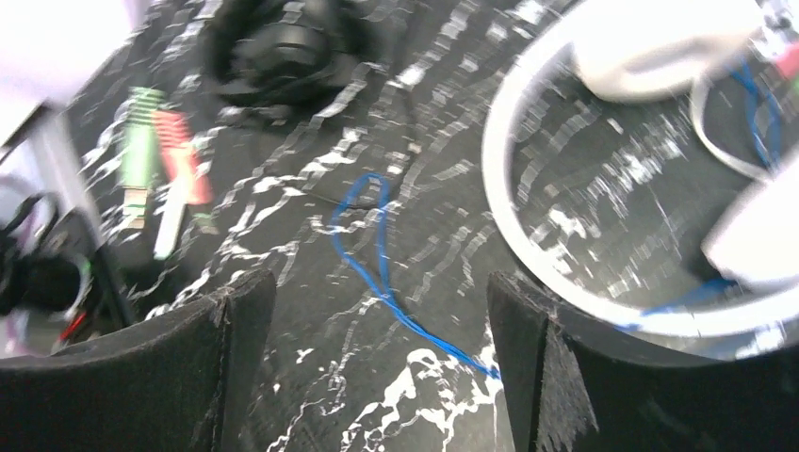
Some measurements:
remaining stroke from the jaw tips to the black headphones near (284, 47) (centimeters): 24.1
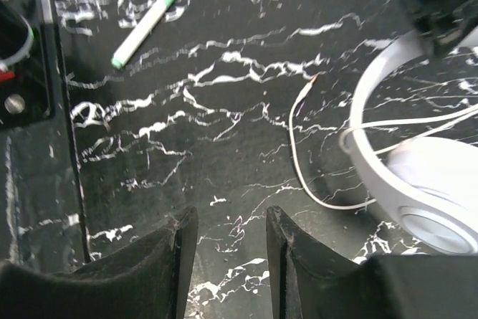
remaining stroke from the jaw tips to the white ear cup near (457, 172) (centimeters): 2.8
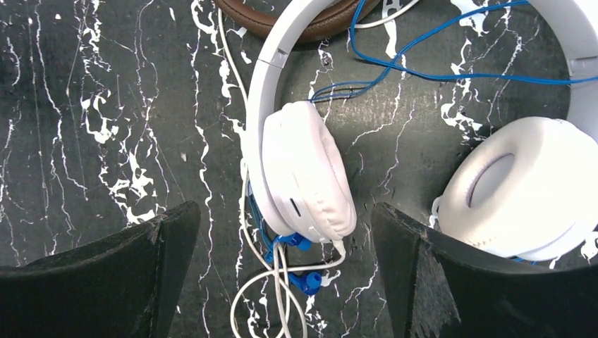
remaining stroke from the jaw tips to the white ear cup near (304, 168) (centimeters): 2.3
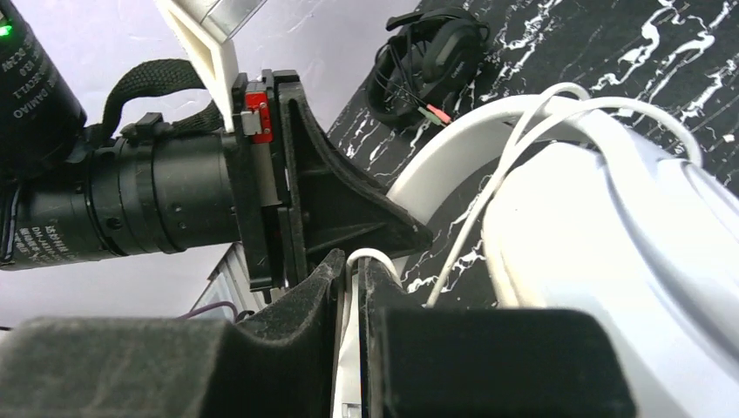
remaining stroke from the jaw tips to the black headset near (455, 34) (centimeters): 36.7
